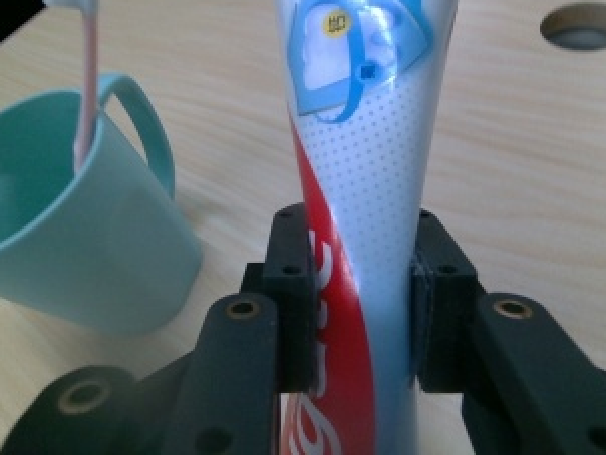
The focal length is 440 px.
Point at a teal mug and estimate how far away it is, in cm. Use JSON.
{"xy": [75, 243], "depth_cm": 16.0}
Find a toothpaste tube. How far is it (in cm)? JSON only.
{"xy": [364, 25], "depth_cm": 7.6}
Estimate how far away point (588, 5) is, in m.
0.280
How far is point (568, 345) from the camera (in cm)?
6.3
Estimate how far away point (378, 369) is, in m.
0.083
